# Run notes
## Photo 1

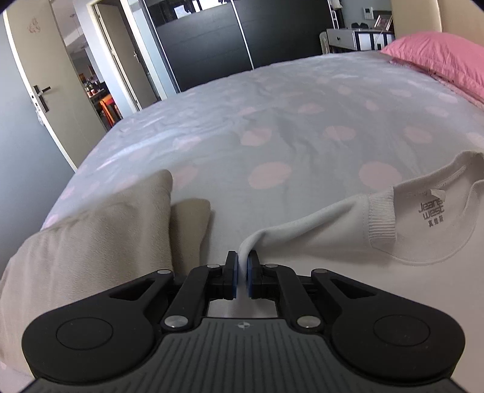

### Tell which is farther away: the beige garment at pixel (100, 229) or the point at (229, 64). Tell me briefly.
That's the point at (229, 64).

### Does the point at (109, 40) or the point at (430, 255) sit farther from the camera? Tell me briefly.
the point at (109, 40)

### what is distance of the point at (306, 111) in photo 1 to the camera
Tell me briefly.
Estimated at 0.498 meters.

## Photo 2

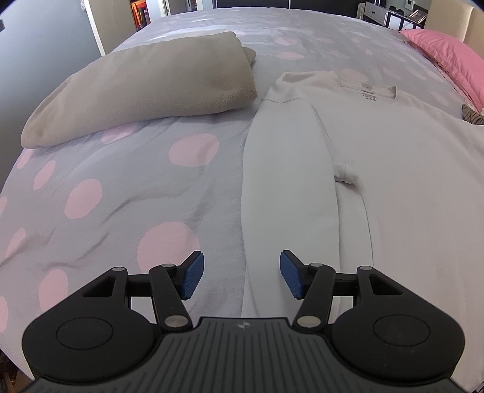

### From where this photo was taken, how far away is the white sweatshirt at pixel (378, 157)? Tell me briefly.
The camera is 0.295 meters from the white sweatshirt at pixel (378, 157).

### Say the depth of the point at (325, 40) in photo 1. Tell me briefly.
1.512 meters.

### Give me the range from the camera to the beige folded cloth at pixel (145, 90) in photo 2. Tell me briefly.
It's roughly 0.314 meters from the lens.

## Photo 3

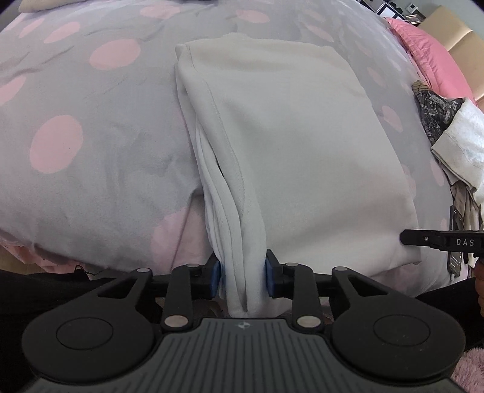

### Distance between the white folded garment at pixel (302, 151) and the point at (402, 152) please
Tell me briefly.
About 0.290 meters apart.

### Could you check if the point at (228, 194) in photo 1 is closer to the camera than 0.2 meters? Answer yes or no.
no

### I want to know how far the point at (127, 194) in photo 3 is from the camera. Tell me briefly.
It's 0.178 meters away.

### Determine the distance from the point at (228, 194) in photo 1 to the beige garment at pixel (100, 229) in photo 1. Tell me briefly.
0.195 meters or so.

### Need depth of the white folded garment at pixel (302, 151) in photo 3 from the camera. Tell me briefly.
The depth is 0.193 meters.

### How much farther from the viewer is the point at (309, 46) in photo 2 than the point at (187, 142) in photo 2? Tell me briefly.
Around 0.234 meters deeper.

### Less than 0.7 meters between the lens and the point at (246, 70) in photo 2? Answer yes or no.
yes

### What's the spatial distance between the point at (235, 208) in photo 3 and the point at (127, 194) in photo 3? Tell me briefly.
Roughly 0.102 meters.

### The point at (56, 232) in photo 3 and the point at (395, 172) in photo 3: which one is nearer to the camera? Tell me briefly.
The point at (56, 232) in photo 3 is in front.

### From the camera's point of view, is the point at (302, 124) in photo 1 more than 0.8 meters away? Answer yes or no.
no

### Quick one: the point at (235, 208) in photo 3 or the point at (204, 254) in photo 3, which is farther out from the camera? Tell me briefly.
The point at (204, 254) in photo 3, it's more distant.

